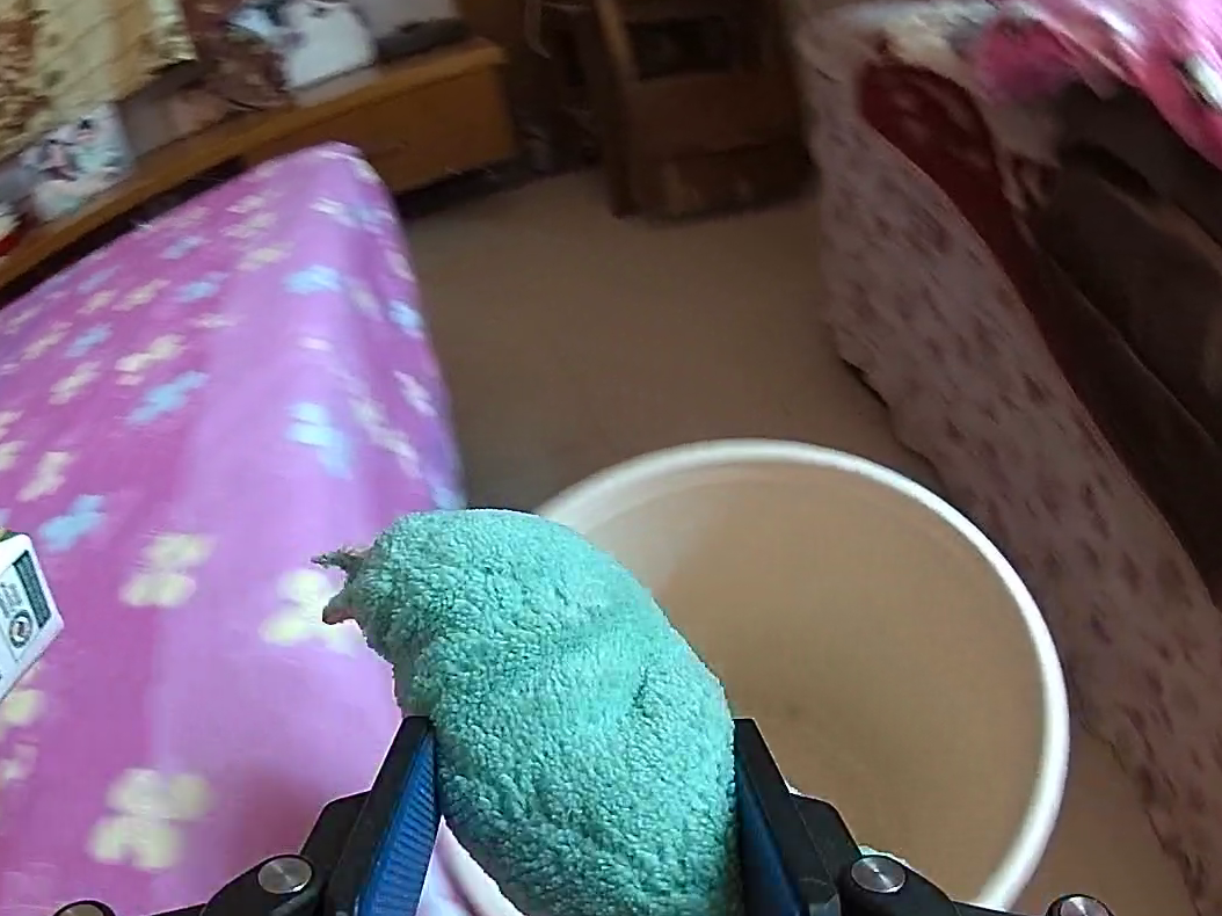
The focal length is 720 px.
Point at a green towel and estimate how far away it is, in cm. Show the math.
Location: (581, 726)
Edges: (481, 864), (731, 716)
Apparent span = √((731 − 481)² + (864 − 716)²) = 291 px
True span ≈ 4.5 cm
Depth = focal length × true span / apparent span = 720 × 4.5 / 291 = 11.1 cm
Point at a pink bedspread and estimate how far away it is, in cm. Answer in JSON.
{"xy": [208, 407], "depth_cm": 32.6}
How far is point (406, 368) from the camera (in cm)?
53.8
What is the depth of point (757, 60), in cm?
112.8
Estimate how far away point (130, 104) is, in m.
1.17
